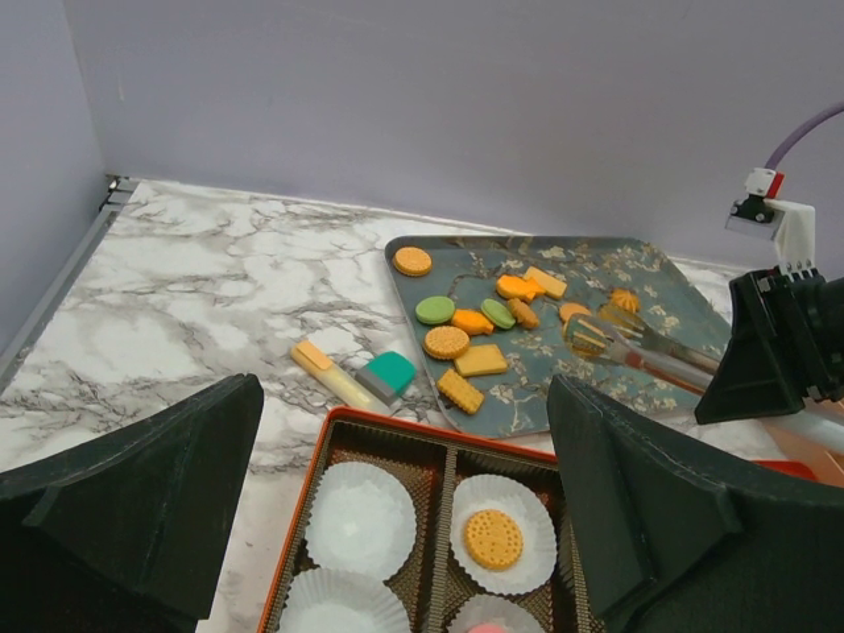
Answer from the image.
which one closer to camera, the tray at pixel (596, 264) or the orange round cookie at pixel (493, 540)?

the orange round cookie

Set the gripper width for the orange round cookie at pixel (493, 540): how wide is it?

4.9 centimeters

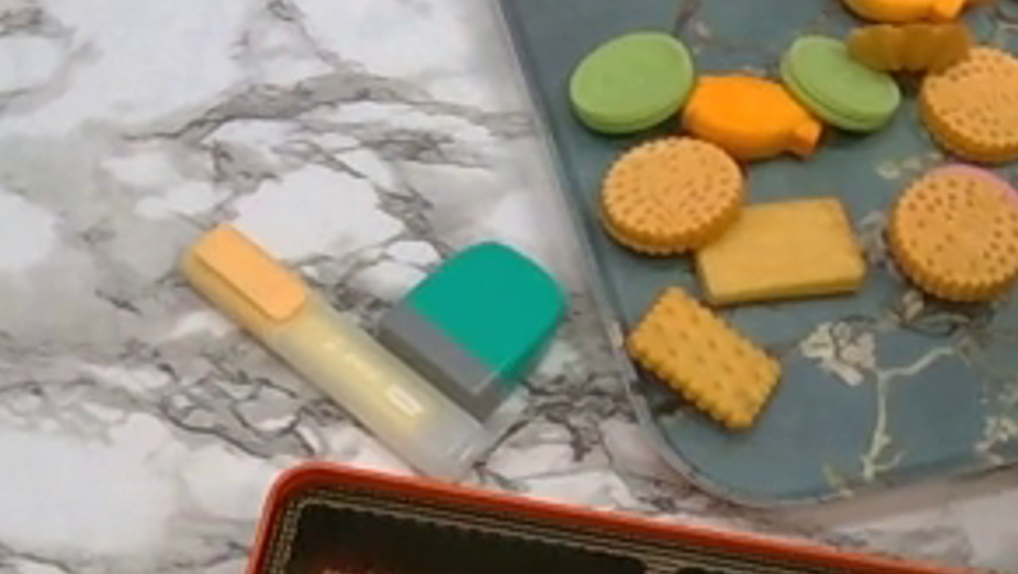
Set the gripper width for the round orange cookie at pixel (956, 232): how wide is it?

4.7 centimeters

